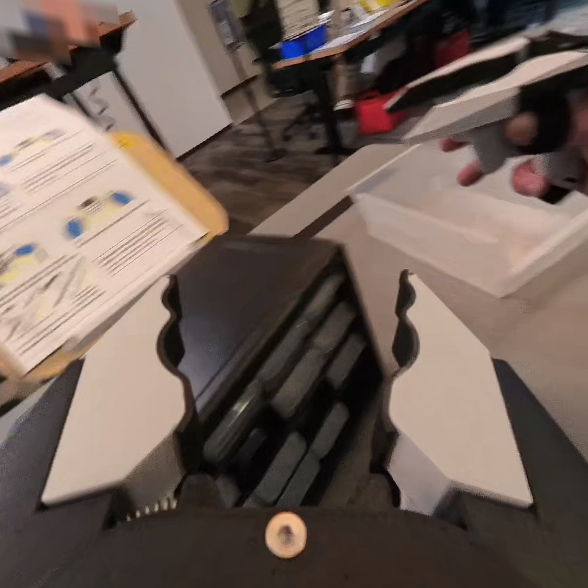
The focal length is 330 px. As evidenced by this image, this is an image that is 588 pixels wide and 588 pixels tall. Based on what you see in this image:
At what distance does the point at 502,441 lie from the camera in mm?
66

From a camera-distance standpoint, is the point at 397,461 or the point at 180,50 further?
the point at 180,50

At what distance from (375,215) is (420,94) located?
29.2cm

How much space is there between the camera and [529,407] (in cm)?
7.3

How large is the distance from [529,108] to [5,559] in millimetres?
288

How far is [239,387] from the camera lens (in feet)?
0.692

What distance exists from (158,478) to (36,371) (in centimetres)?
42.3

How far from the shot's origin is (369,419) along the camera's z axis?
37.5 centimetres

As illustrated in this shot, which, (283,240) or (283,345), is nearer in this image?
(283,345)

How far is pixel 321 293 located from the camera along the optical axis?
0.263m

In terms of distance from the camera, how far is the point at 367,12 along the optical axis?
2.472 m

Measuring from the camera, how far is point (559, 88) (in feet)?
0.640

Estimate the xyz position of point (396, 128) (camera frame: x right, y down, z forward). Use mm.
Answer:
(829, -1330, 2752)

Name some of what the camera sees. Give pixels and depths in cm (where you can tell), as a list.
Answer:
- clear plastic bin [470, 227]
- small black cabinet [253, 304]: 25.2 cm
- wooden stand [176, 185]: 49.7 cm

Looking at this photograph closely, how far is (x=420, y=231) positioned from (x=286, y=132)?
3.430 meters

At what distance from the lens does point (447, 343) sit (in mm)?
92

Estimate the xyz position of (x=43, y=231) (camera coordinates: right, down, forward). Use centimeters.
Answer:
(-32.6, -8.0, 42.8)

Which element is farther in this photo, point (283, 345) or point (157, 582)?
point (283, 345)
